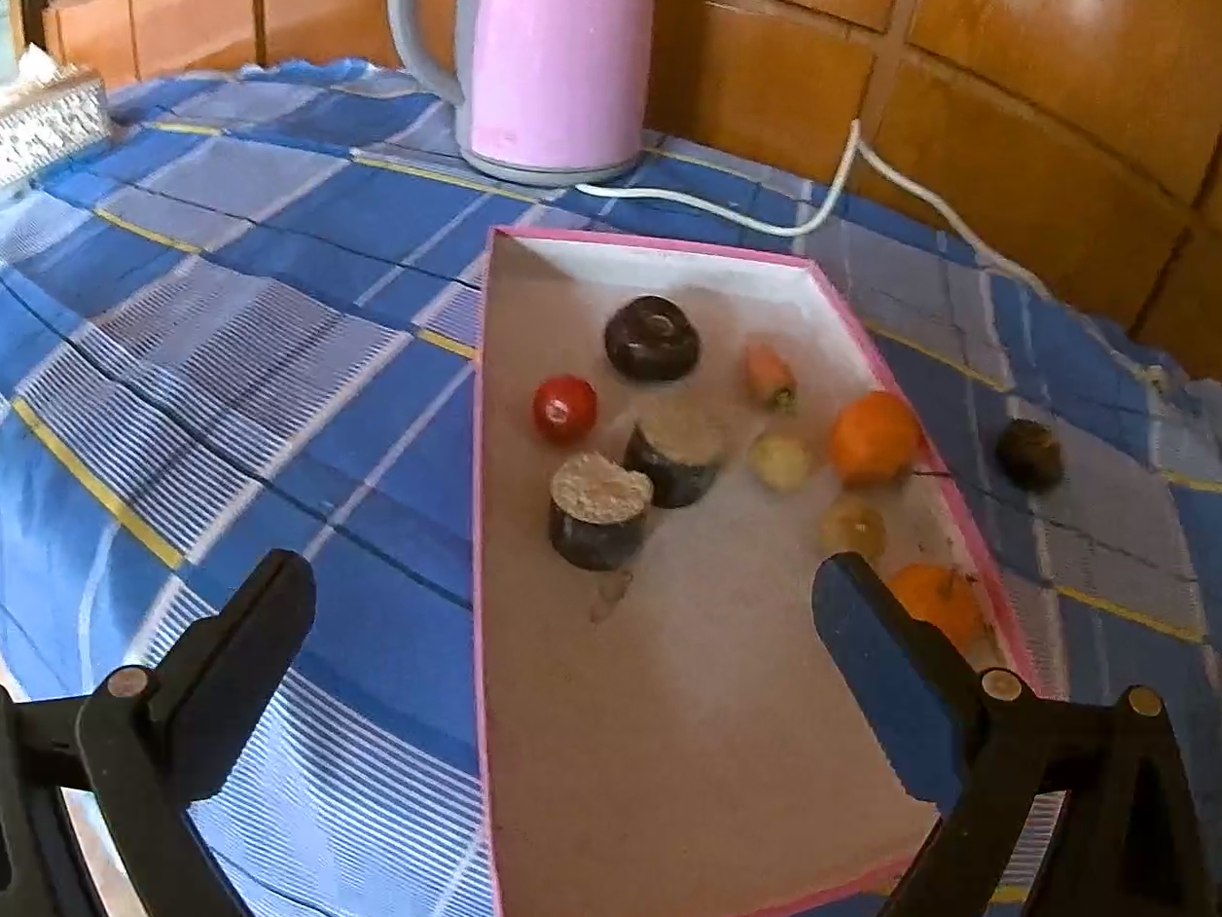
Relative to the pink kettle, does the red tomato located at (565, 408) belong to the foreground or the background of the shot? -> The foreground
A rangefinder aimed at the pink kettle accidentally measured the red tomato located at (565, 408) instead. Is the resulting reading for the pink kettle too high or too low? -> Too low
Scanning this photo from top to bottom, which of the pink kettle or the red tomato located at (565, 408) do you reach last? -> The red tomato
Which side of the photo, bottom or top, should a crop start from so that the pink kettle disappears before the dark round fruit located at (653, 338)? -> Top
